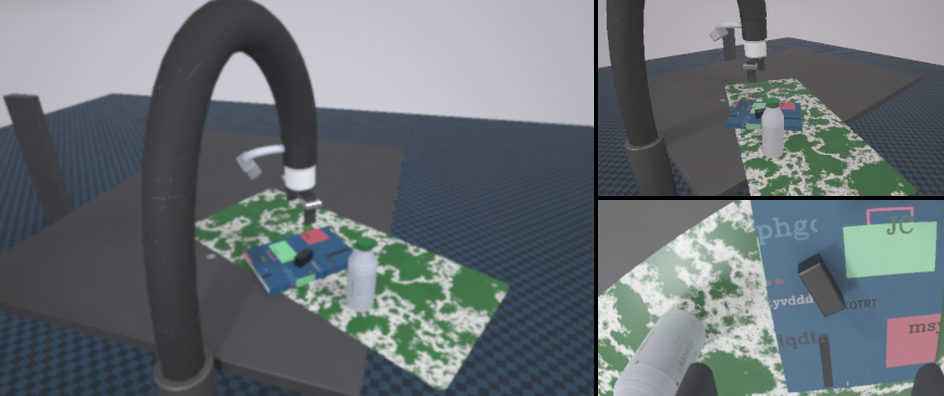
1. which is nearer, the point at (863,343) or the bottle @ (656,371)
The bottle @ (656,371)
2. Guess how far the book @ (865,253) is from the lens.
Approximately 0.238 m
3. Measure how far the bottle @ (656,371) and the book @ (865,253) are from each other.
Approximately 0.183 m
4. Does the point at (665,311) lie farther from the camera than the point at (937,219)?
Yes
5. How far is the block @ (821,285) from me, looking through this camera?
Approximately 0.227 m
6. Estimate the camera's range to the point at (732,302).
Approximately 0.289 m
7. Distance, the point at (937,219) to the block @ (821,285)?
Approximately 0.107 m
